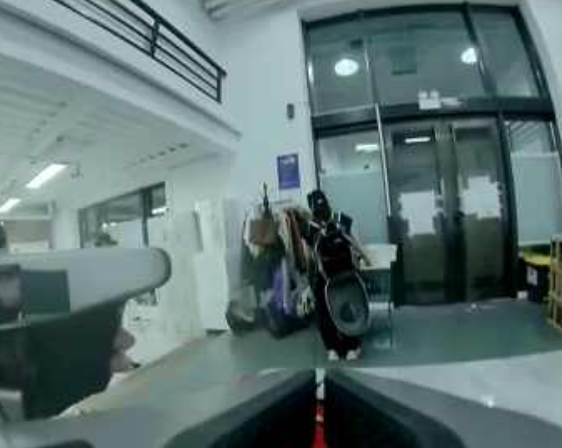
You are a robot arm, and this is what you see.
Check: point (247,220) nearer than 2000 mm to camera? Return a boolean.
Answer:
false
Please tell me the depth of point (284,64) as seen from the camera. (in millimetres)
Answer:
about 3258 mm
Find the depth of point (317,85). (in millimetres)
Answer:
about 3432 mm
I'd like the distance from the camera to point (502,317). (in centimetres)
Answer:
about 195.1 cm
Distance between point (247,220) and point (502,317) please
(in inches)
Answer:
about 121.5 in
